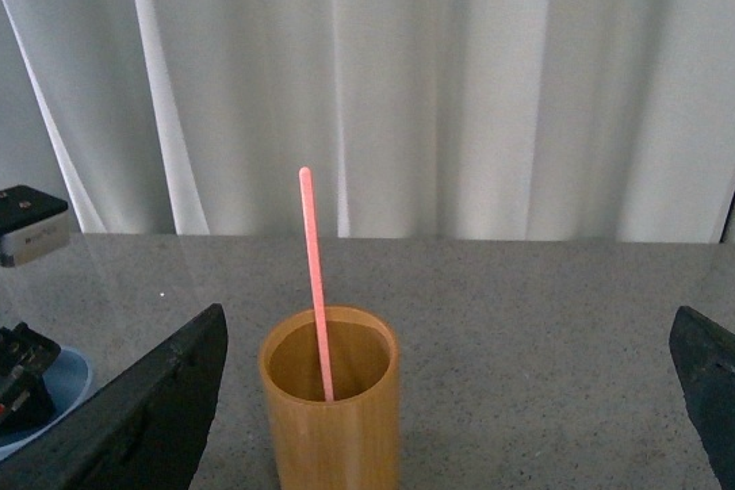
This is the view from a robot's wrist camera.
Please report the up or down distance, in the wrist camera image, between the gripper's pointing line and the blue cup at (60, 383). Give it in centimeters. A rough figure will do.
down: 20 cm

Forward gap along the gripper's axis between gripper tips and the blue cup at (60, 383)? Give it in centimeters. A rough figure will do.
~16 cm

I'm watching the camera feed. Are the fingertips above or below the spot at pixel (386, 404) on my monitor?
above

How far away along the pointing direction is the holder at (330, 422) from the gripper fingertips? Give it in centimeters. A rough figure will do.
~11 cm

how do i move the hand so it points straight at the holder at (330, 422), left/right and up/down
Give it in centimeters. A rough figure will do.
left: 4 cm, down: 18 cm

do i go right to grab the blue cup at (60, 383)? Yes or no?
no

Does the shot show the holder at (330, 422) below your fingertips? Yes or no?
yes

